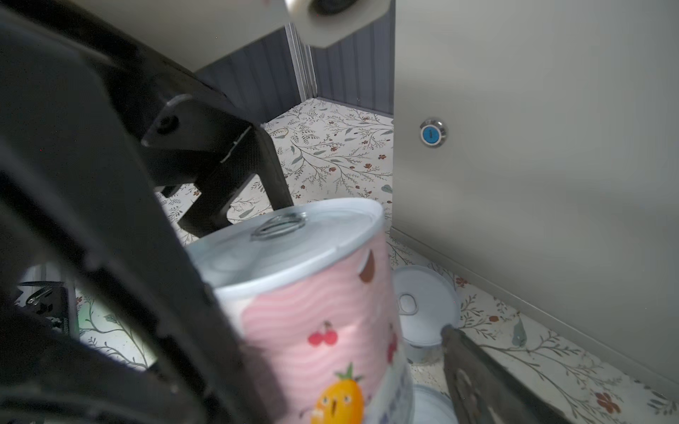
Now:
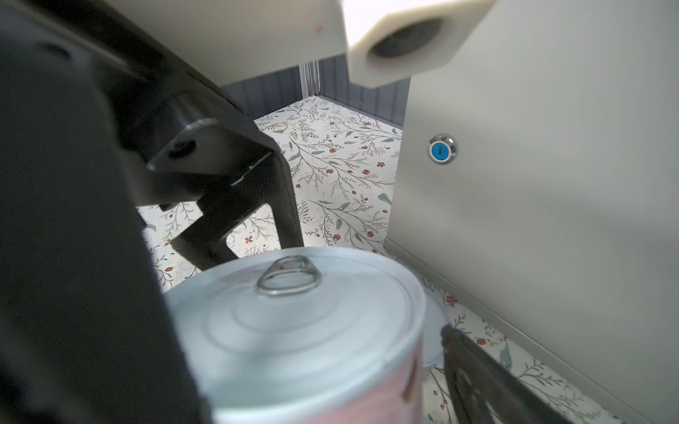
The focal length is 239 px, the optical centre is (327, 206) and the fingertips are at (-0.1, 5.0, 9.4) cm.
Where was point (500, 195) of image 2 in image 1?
[493, 170]
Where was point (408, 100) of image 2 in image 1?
[395, 83]
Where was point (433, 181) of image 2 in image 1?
[429, 163]
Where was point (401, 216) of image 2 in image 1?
[402, 202]
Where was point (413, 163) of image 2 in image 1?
[407, 148]
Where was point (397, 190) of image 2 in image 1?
[396, 177]
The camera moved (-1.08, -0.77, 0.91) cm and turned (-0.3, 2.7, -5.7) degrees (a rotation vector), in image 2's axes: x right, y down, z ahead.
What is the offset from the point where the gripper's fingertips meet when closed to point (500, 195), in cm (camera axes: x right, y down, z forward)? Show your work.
In image 1: (493, 170)
Lens distortion: small
With the camera's turn undone = (493, 170) rotated by (0.3, -2.7, 5.7) degrees = (480, 185)
Parallax in x = 480 − 500 = -20 px
Pixels from centre = 480 − 327 = 153 px
Depth = (focal length × move right − pixels from centre × move ahead) / parallax = (239 × (-1.08) − 153 × 0.91) / (-20) = (-258.12 − 139.23) / (-20) = -397.35 / (-20) = 19.9 cm
Right of the camera ≈ 14.5 cm
Down from the camera ≈ -0.8 cm
Offset = (right, down, depth) − fingertips = (14.5, -0.8, 19.9) − (-0.1, 5.0, 9.4) = (14.6, -5.8, 10.5) cm
Is that point where the fingertips would close? no
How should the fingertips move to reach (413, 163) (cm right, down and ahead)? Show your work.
In image 1: (407, 148)
Lens distortion: small
With the camera's turn undone = (407, 148) rotated by (0.3, -2.7, 5.7) degrees = (400, 155)
Parallax in x = 400 − 413 = -13 px
Pixels from centre = 400 − 327 = 73 px
Depth = (focal length × move right − pixels from centre × move ahead) / parallax = (239 × (-1.08) − 73 × 0.91) / (-13) = (-258.12 − 66.43) / (-13) = -324.55 / (-13) = 25.0 cm
Right of the camera ≈ 9.0 cm
Down from the camera ≈ -4.1 cm
Offset = (right, down, depth) − fingertips = (9.0, -4.1, 25.0) − (-0.1, 5.0, 9.4) = (9.1, -9.1, 15.6) cm
Is that point where the fingertips would close? no
